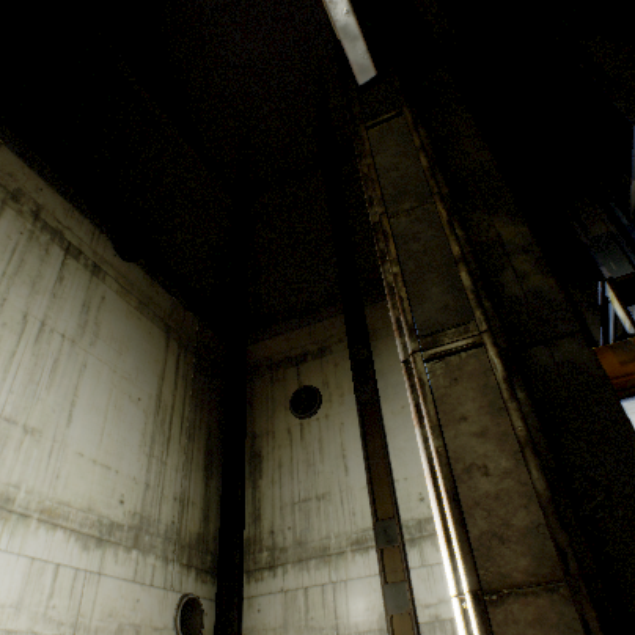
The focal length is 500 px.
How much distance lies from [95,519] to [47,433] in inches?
61.6

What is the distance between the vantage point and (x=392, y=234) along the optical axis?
14.2 ft

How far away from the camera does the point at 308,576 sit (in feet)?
32.1

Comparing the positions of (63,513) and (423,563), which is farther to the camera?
(423,563)

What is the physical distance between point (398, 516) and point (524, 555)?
7242mm

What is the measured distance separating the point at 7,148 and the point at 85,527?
6.41 meters

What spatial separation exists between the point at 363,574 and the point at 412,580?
0.91 m

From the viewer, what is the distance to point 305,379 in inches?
485

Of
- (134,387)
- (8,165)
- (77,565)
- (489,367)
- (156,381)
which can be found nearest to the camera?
(489,367)

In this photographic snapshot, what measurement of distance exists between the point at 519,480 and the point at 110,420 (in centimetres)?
771

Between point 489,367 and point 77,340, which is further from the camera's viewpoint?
point 77,340

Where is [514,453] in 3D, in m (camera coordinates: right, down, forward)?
(1.17, 0.80, 3.03)

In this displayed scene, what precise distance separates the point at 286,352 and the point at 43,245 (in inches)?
247

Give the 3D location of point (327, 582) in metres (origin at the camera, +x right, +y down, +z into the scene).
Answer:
(0.18, 4.91, 9.59)

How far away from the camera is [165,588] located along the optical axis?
894 cm

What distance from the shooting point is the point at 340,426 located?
36.8 ft

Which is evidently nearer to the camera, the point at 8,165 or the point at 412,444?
the point at 8,165

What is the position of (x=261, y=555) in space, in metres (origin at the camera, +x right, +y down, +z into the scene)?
(-1.14, 4.80, 10.40)

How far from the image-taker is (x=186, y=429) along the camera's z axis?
1087cm

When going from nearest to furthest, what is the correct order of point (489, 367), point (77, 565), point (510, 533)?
point (510, 533) < point (489, 367) < point (77, 565)

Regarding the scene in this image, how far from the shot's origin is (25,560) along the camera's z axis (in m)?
6.75

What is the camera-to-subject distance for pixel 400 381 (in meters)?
11.2

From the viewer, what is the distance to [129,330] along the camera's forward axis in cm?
1011
